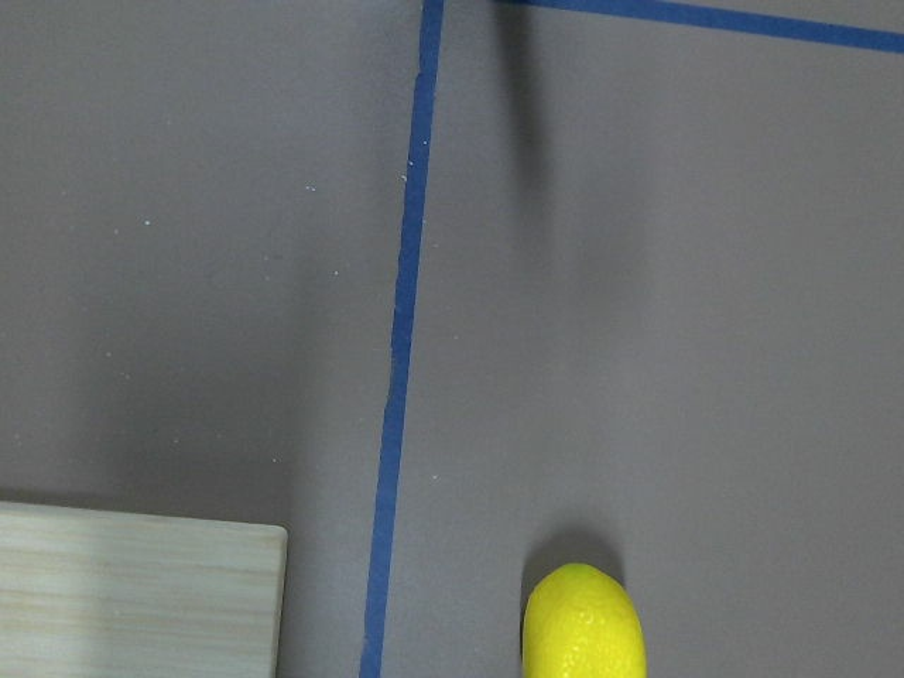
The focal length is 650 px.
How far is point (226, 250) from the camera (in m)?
0.311
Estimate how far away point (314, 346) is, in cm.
31.4
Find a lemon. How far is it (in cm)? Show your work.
Pixel: (582, 625)
Endpoints: (524, 620), (639, 620)
Size in pixels = 639 - 524 = 115 px
Physical size ~ 5.1 cm
Distance = focal length * physical size / size in pixels = 650 * 5.1 / 115 = 28.8 cm
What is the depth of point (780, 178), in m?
0.326
